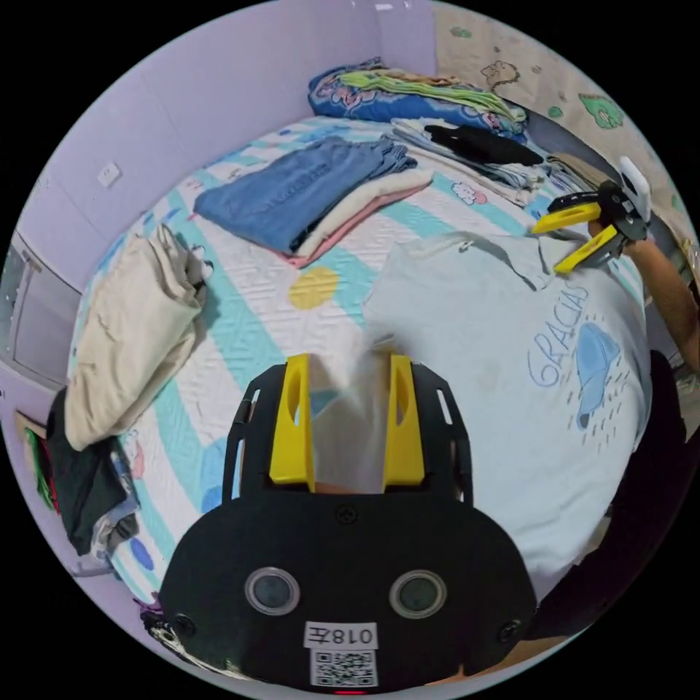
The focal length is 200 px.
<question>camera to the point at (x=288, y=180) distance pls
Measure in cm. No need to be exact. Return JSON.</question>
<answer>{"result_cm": 25}</answer>
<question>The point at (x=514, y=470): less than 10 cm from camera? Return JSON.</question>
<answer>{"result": false}</answer>
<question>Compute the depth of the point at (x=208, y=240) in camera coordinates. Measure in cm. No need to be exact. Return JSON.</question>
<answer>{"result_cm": 31}</answer>
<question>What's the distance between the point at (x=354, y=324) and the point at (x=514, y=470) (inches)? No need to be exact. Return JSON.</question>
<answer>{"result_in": 9}</answer>
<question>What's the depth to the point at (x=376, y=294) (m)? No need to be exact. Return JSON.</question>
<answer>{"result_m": 0.23}</answer>
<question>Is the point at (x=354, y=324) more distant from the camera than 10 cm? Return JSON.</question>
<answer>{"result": true}</answer>
